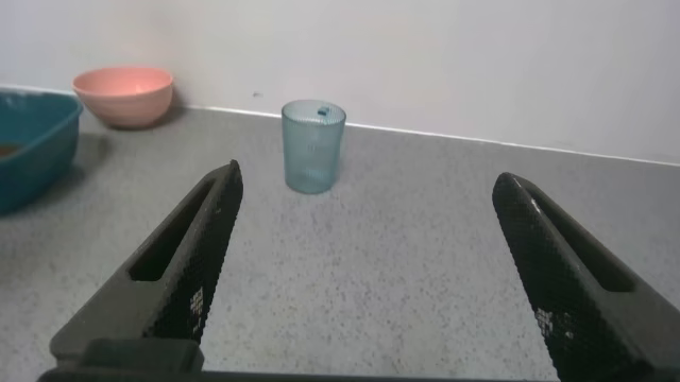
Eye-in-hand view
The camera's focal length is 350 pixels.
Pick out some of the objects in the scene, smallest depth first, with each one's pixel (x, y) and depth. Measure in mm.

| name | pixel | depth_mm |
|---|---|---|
| blue glass cup | [312, 129] | 420 |
| teal plastic basin | [38, 131] | 485 |
| pink bowl | [121, 97] | 518 |

